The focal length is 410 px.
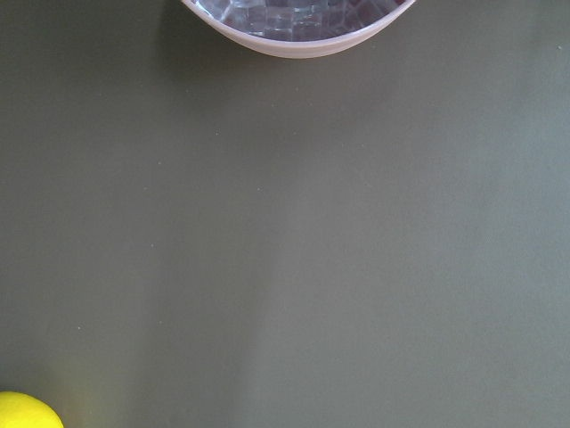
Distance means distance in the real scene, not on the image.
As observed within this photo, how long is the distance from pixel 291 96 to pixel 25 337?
0.305 m

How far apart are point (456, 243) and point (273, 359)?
177 mm

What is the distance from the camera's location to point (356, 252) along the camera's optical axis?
338 mm

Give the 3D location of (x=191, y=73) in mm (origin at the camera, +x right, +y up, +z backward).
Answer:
(-79, 116, -343)

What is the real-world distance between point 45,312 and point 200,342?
136mm

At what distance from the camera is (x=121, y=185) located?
0.347 metres

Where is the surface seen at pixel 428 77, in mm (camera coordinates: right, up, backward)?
(116, 110, -334)

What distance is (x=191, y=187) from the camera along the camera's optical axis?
1.129ft

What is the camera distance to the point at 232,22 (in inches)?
11.49

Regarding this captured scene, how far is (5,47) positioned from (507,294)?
0.467 meters

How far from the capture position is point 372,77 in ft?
1.104

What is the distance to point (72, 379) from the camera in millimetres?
350

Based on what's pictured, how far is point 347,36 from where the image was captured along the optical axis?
0.257 meters

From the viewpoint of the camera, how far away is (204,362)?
1.132ft

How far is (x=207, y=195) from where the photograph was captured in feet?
1.127

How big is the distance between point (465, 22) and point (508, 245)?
18.4 centimetres

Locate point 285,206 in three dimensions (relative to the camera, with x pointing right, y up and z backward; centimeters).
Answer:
(-0.1, 0.5, -34.1)

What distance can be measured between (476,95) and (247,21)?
19.0cm
